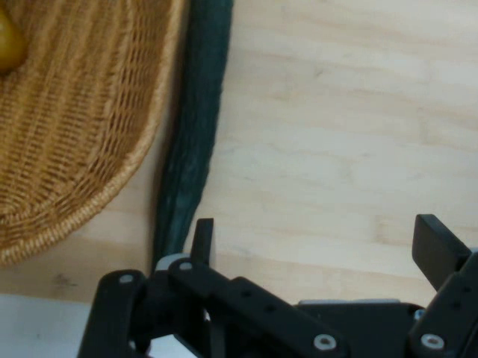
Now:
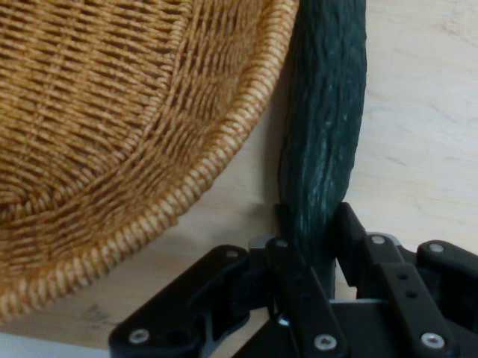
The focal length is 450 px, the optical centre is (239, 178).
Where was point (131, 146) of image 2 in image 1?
[80, 177]
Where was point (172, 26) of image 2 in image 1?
[104, 104]
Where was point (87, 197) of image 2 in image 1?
[53, 208]
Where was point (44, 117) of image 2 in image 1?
[25, 163]
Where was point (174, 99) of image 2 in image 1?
[106, 148]
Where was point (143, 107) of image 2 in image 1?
[87, 154]
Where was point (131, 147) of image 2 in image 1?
[80, 177]
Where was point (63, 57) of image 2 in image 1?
[36, 125]
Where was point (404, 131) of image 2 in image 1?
[252, 160]
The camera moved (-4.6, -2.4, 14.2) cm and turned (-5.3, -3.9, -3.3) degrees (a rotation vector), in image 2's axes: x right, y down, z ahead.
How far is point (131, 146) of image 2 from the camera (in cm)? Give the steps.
Match in image 1: (80, 177)
Lens distortion: small
Corrected for the turn = (80, 177) rotated by (5.3, 3.9, 3.3) degrees = (114, 128)
Disparity in y = 128 - 146 = -18 px
Pixels from centre = 128 - 178 = -50 px
Depth = (focal length * move down - pixels from centre * move ahead) / disparity = (450 * (-2.4) - (-50) * 14.2) / (-18) = (-1080 - (-710)) / (-18) = -370 / (-18) = 20.6 cm
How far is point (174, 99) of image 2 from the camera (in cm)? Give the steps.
Match in image 1: (106, 148)
Lens distortion: small
Corrected for the turn = (106, 148) rotated by (5.3, 3.9, 3.3) degrees = (141, 100)
Disparity in x = 141 - 174 = -33 px
Pixels from centre = 141 - 239 = -98 px
Depth = (focal length * move right - pixels from centre * move ahead) / disparity = (450 * (-4.6) - (-98) * 14.2) / (-33) = (-2070 - (-1391.6)) / (-33) = -678.4 / (-33) = 20.6 cm
